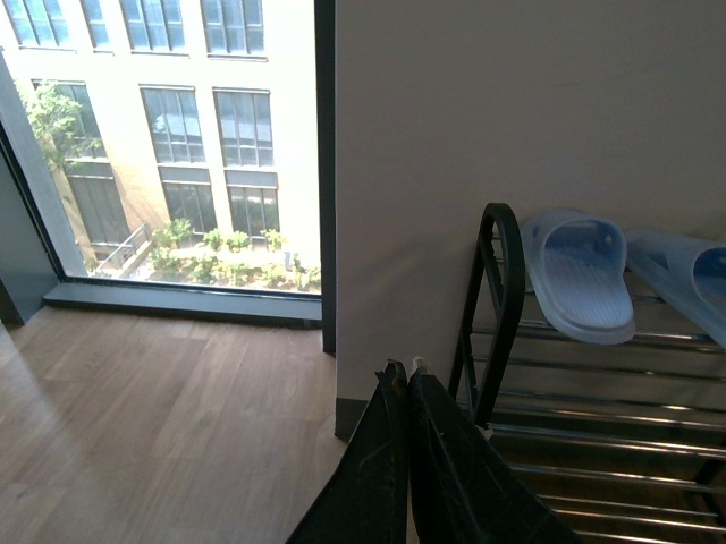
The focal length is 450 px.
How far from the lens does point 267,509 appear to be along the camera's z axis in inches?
29.81

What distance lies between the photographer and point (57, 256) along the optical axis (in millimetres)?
1205

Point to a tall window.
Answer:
[171,147]

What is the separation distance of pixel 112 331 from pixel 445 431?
1.262 m

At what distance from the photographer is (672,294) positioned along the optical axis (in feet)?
1.420

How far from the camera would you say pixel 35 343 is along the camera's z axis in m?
1.108

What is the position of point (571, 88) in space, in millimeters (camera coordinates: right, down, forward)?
(225, -204, 484)

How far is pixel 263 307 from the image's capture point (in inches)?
46.74

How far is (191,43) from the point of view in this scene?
2.843 ft

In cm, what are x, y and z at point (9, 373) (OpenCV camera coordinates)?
(-80.9, 21.9, 102.7)

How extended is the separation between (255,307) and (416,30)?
0.863 meters

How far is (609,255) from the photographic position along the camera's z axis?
19.07 inches

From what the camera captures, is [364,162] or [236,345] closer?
[364,162]

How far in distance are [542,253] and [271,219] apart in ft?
2.484

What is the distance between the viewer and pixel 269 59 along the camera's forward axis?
0.859 meters

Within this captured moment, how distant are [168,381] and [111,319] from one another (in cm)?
32.2

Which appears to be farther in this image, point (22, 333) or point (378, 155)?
point (22, 333)

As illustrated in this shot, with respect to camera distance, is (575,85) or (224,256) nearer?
(575,85)
